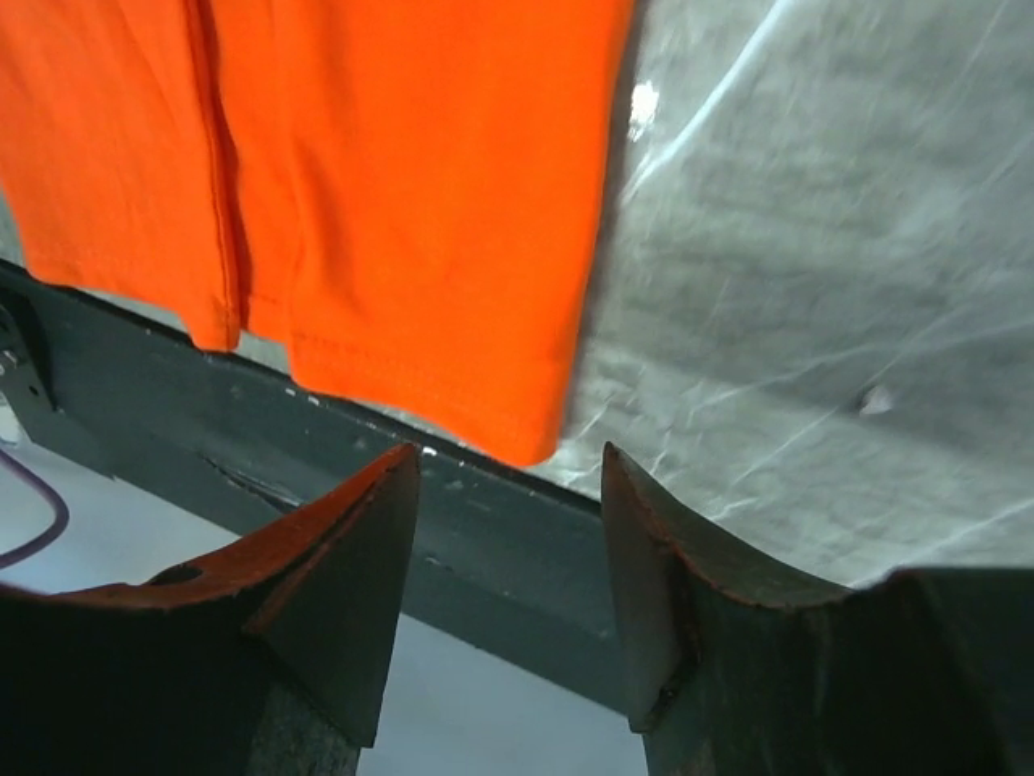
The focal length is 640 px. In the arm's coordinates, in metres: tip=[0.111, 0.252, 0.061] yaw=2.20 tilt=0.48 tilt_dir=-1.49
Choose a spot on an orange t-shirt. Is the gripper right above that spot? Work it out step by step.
Orange t-shirt: pixel (357, 181)
Where the gripper would land: (581, 357)
Offset right in the picture ≈ -0.067 m
Offset up in the picture ≈ 0.044 m
Picture right, in the arm's axes = (cos(yaw), sin(yaw)) = (cos(2.20), sin(2.20)) = (-0.589, 0.808)
Picture up, in the arm's axes = (-sin(yaw), cos(yaw)) = (-0.808, -0.589)
Move = offset right × picture right + offset up × picture up = -0.067 × (-0.589, 0.808) + 0.044 × (-0.808, -0.589) = (0.004, -0.080) m
Target = tip + move = (0.111, 0.252) + (0.004, -0.080) = (0.115, 0.172) m
Distance to move = √(0.004² + (-0.080)²) = 0.080 m
Lined up (within 0.02 m)? 0.080 ≥ 0.02, so no
